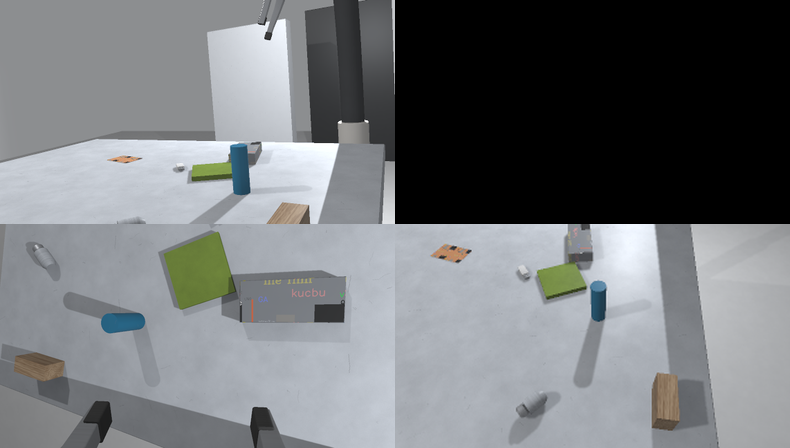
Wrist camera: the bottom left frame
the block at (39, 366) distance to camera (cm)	46
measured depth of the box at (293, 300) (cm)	35
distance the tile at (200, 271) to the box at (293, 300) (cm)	14
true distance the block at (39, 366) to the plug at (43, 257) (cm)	19
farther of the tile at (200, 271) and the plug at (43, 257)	plug
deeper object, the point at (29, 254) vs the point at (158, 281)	point at (29, 254)
